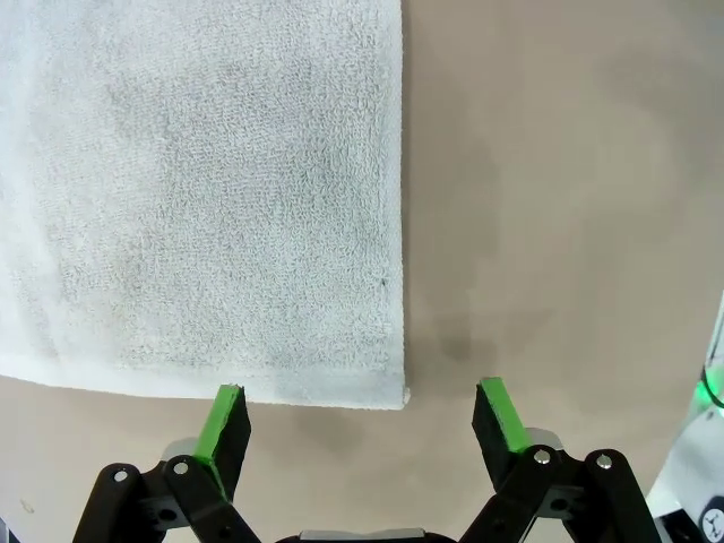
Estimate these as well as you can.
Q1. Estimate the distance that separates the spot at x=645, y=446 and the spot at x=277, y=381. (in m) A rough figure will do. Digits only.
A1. 0.20

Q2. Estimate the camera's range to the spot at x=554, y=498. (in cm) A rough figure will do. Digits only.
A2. 9

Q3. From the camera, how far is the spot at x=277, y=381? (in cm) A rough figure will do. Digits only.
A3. 17

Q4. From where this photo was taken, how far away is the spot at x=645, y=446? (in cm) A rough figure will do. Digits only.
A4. 17

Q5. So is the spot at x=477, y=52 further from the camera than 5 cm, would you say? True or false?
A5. true

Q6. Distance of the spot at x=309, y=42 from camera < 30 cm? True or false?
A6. true

